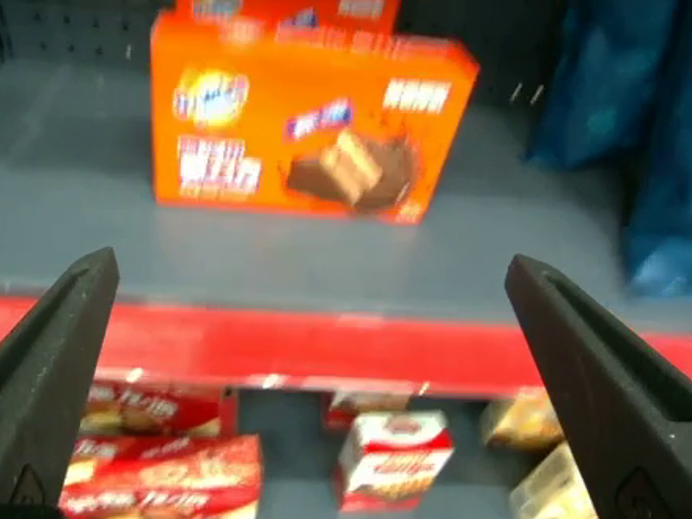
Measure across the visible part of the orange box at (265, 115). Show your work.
True size ≈ 17.5 cm
Endpoints: (153, 107), (455, 131)
Size in pixels = √((455 - 153)² + (131 - 107)²) = 303 px
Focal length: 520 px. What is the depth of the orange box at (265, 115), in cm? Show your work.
Depth = focal length · true size / size in pixels = 520 · 17.5 / 303 = 30.0 cm
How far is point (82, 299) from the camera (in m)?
0.100
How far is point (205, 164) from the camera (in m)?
0.312
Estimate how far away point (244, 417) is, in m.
0.668
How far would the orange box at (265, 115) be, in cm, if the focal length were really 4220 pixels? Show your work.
Depth = focal length · true size / size in pixels = 4220 · 17.5 / 303 = 243.7 cm
